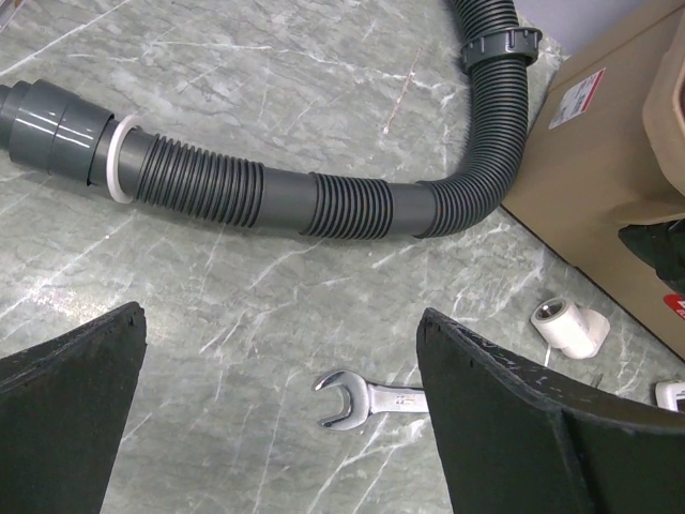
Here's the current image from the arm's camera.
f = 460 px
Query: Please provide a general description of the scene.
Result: Several items rest on a grey, marble-patterned surface, including a dark grey corrugated hose, a metal wrench and a white pipe fitting. A brown cardboard box stands on the right side. Two dark gripper fingers extend into view from the lower part of the photo.
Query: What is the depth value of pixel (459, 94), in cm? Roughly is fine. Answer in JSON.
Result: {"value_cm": 45}
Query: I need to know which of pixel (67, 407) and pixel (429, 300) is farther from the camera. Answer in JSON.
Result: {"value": "pixel (429, 300)"}
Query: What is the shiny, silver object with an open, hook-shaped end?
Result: It is a wrench.
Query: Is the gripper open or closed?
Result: The gripper is open.
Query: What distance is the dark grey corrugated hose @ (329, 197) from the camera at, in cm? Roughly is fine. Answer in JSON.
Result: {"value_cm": 32}
